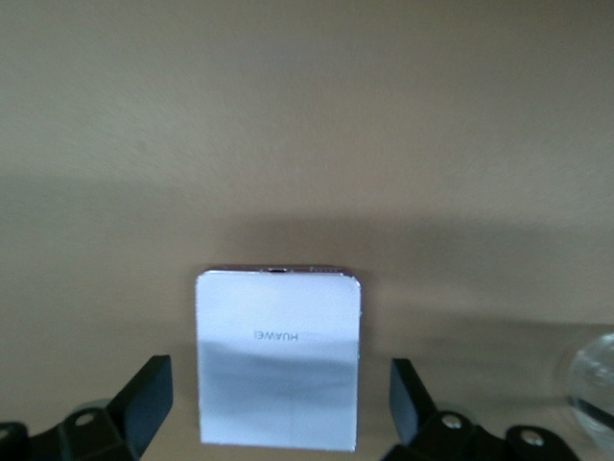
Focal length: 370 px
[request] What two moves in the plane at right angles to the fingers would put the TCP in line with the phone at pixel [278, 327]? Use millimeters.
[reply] 3 millimeters left and 16 millimeters up
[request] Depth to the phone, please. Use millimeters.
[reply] 168 millimeters
